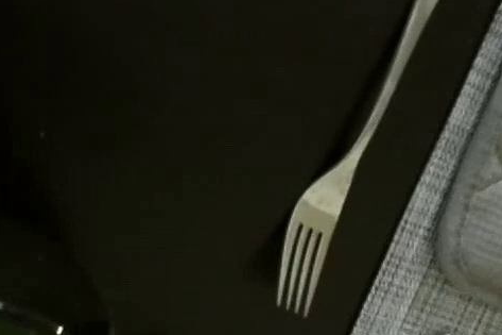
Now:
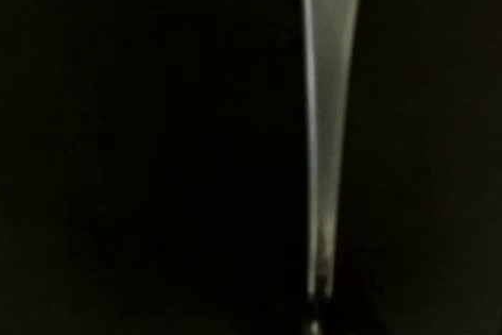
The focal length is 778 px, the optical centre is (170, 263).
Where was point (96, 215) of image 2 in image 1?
[261, 75]
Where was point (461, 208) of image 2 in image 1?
[412, 125]
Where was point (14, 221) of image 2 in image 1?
[223, 65]
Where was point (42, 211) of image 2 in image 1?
[238, 64]
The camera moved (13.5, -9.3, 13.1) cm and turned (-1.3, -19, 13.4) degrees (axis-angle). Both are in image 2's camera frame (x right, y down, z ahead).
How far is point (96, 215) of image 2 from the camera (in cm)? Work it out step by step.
In image 1: (261, 75)
Lens distortion: small
With the camera's turn undone = (261, 75) rotated by (1.3, 19, -13.4) degrees = (487, -11)
Parallax in x = 487 − 96 = 391 px
Pixels from centre = 487 − 170 = 317 px
Depth = (focal length × move right − pixels from centre × move ahead) / parallax = (778 × 13.5 − 317 × 13.1) / 391 = (10503 − 4152.7) / 391 = 6350.3 / 391 = 16.2 cm
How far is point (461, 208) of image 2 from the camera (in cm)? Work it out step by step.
In image 1: (412, 125)
Lens distortion: small
With the camera's turn undone = (412, 125) rotated by (1.3, 19, -13.4) degrees = (689, -15)
Parallax in x = 689 − 461 = 228 px
Pixels from centre = 689 − 170 = 519 px
Depth = (focal length × move right − pixels from centre × move ahead) / parallax = (778 × 13.5 − 519 × 13.1) / 228 = (10503 − 6798.9) / 228 = 3704.1 / 228 = 16.2 cm
